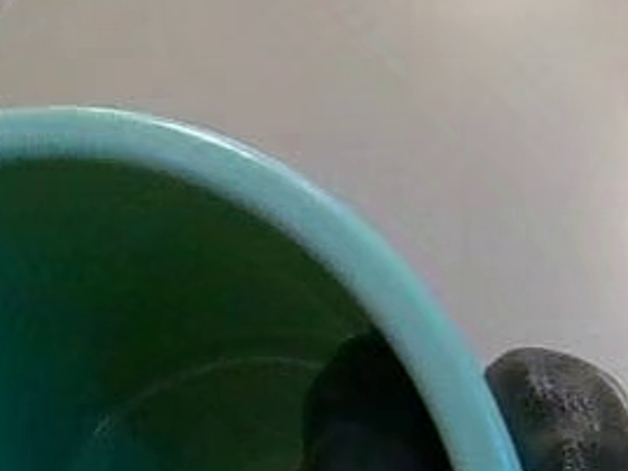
[INFO] Euclidean the spot at pixel (x=360, y=406)–the spot at pixel (x=433, y=460) (centimetres): 0.7
[INFO] Euclidean the spot at pixel (x=351, y=383)–the spot at pixel (x=267, y=166) (centimetres): 1.8
[INFO] Euclidean the spot at pixel (x=269, y=208)–the spot at pixel (x=80, y=336) (centimetres): 5.5
